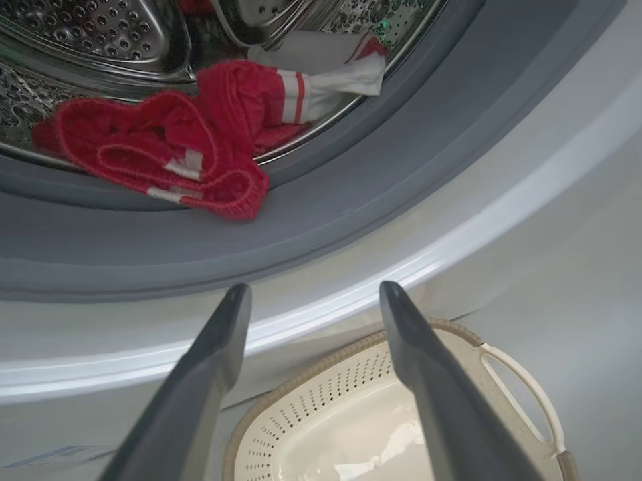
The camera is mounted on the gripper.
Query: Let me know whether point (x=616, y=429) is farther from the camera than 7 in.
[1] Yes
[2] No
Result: 1
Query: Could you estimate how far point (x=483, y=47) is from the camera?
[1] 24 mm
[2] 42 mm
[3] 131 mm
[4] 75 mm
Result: 3
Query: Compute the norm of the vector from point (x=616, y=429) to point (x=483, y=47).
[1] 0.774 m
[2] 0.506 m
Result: 2
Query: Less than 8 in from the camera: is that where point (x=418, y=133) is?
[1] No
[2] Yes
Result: 2
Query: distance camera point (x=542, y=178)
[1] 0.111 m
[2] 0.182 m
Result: 2
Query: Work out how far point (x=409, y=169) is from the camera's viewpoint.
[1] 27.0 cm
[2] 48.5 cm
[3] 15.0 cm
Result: 3
